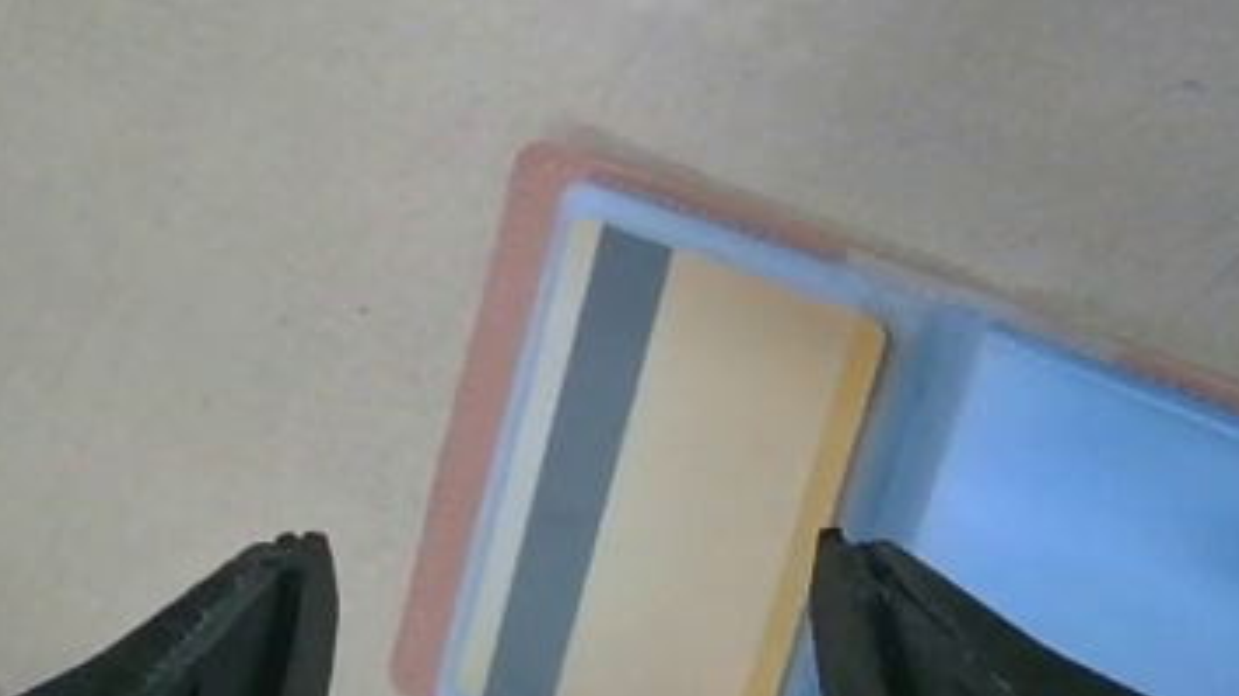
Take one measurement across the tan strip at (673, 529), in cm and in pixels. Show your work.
Actual span ≈ 3.2 cm
Opposite edges: (605, 509), (793, 566)
Apparent span = √((793 - 605)² + (566 - 509)²) = 196 px
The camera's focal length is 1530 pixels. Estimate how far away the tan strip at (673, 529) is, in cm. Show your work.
Depth = focal length × actual span / apparent span = 1530 × 3.2 / 196 = 25.0 cm
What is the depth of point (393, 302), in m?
0.281
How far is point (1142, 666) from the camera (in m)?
0.201
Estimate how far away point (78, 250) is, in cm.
32.4
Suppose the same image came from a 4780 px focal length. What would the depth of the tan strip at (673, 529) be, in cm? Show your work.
Depth = focal length × actual span / apparent span = 4780 × 3.2 / 196 = 78.0 cm
